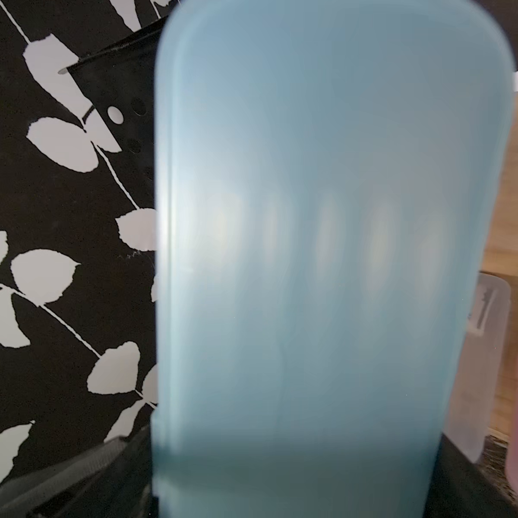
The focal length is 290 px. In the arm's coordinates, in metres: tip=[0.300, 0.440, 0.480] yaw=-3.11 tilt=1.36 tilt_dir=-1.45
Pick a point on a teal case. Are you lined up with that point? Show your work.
Teal case: pixel (334, 110)
Spot straight below the gripper: (287, 432)
Gap right in the picture ~ 0.039 m
Gap up in the picture ~ 0.020 m
Picture right, in the arm's axes = (cos(yaw), sin(yaw)) = (cos(-3.11), sin(-3.11)) = (-1.000, -0.032)
Picture up, in the arm's axes = (-sin(yaw), cos(yaw)) = (0.032, -1.000)
Move = gap right * picture right + gap up * picture up = 0.039 * (-1.000, -0.032) + 0.020 * (0.032, -1.000) = (-0.038, -0.021) m
Target = tip + move = (0.300, 0.440) + (-0.038, -0.021) = (0.262, 0.419) m
Distance to move = sqrt((-0.038)**2 + (-0.021)**2) = 0.043 m
Lined up (within 0.02 m)? 0.043 >= 0.02, so no
